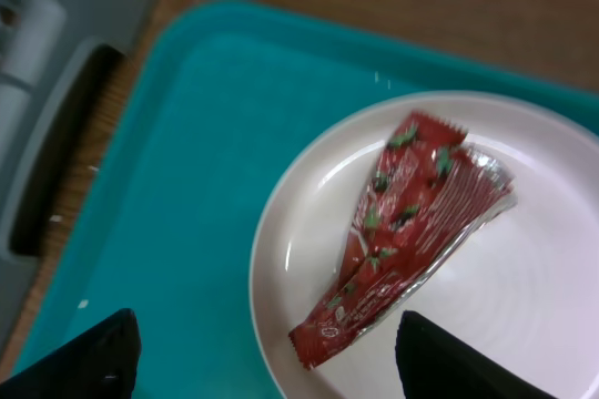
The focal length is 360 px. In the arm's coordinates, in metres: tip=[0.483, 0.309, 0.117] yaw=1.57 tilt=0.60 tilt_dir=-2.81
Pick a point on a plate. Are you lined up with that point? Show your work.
Plate: pixel (521, 294)
Spot straight below the gripper: (309, 287)
Offset right in the picture ≈ 0.104 m
Offset up in the picture ≈ -0.002 m
Picture right, in the arm's axes = (cos(yaw), sin(yaw)) = (cos(1.57), sin(1.57)) = (0.001, 1.000)
Picture up, in the arm's axes = (-sin(yaw), cos(yaw)) = (-1.000, 0.001)
Move = offset right · picture right + offset up · picture up = 0.104 · (0.001, 1.000) + (-0.002) · (-1.000, 0.001) = (0.002, 0.104) m
Target = tip + move = (0.483, 0.309) + (0.002, 0.104) = (0.485, 0.413) m
Distance to move = √(0.002² + 0.104²) = 0.104 m
Lined up (within 0.02 m)? 0.104 ≥ 0.02, so no
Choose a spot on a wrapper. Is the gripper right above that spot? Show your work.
Wrapper: pixel (438, 187)
Spot straight below the gripper: (309, 287)
Offset right in the picture ≈ 0.065 m
Offset up in the picture ≈ 0.050 m
Picture right, in the arm's axes = (cos(yaw), sin(yaw)) = (cos(1.57), sin(1.57)) = (0.001, 1.000)
Picture up, in the arm's axes = (-sin(yaw), cos(yaw)) = (-1.000, 0.001)
Move = offset right · picture right + offset up · picture up = 0.065 · (0.001, 1.000) + 0.050 · (-1.000, 0.001) = (-0.050, 0.065) m
Target = tip + move = (0.483, 0.309) + (-0.050, 0.065) = (0.433, 0.374) m
Distance to move = √((-0.050)² + 0.065²) = 0.082 m
Lined up (within 0.02 m)? 0.082 ≥ 0.02, so no
